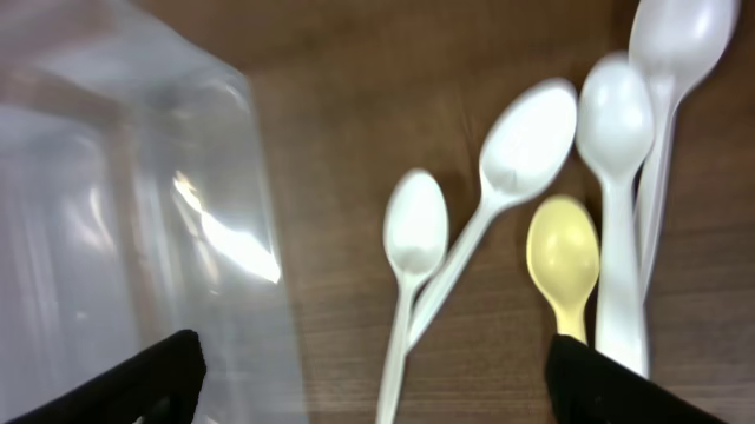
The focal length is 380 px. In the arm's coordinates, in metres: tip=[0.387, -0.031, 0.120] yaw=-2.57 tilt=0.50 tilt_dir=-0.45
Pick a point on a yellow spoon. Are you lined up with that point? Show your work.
Yellow spoon: at (562, 239)
Where the gripper would land: (434, 273)
Gap right in the image ≈ 0.063 m
Gap up in the image ≈ 0.020 m
Image right, in the arm's axes = (cos(yaw), sin(yaw)) = (cos(-2.57), sin(-2.57)) = (-0.841, -0.541)
Image up, in the arm's axes = (-sin(yaw), cos(yaw)) = (0.541, -0.841)
Move = gap right * image right + gap up * image up = 0.063 * (-0.841, -0.541) + 0.020 * (0.541, -0.841) = (-0.042, -0.051) m
Target = tip + move = (0.387, -0.031) + (-0.042, -0.051) = (0.345, -0.082) m
Distance to move = sqrt((-0.042)^2 + (-0.051)^2) = 0.066 m
Lined up (within 0.02 m)? 0.066 >= 0.02, so no
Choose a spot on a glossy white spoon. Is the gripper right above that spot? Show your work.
Glossy white spoon: at (682, 28)
Where the gripper would land: (434, 273)
Gap right in the image ≈ 0.110 m
Gap up in the image ≈ 0.115 m
Image right, in the arm's axes = (cos(yaw), sin(yaw)) = (cos(-2.57), sin(-2.57)) = (-0.841, -0.541)
Image up, in the arm's axes = (-sin(yaw), cos(yaw)) = (0.541, -0.841)
Move = gap right * image right + gap up * image up = 0.110 * (-0.841, -0.541) + 0.115 * (0.541, -0.841) = (-0.030, -0.156) m
Target = tip + move = (0.387, -0.031) + (-0.030, -0.156) = (0.357, -0.187) m
Distance to move = sqrt((-0.030)^2 + (-0.156)^2) = 0.159 m
Lined up (within 0.02 m)? 0.159 >= 0.02, so no
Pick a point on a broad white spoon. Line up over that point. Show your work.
Broad white spoon: at (531, 137)
Where the gripper would land: (434, 273)
Gap right in the image ≈ 0.049 m
Gap up in the image ≈ 0.070 m
Image right, in the arm's axes = (cos(yaw), sin(yaw)) = (cos(-2.57), sin(-2.57)) = (-0.841, -0.541)
Image up, in the arm's axes = (-sin(yaw), cos(yaw)) = (0.541, -0.841)
Move = gap right * image right + gap up * image up = 0.049 * (-0.841, -0.541) + 0.070 * (0.541, -0.841) = (-0.003, -0.085) m
Target = tip + move = (0.387, -0.031) + (-0.003, -0.085) = (0.384, -0.116) m
Distance to move = sqrt((-0.003)^2 + (-0.085)^2) = 0.085 m
Lined up before moving (within 0.02 m)? 0.085 >= 0.02, so no
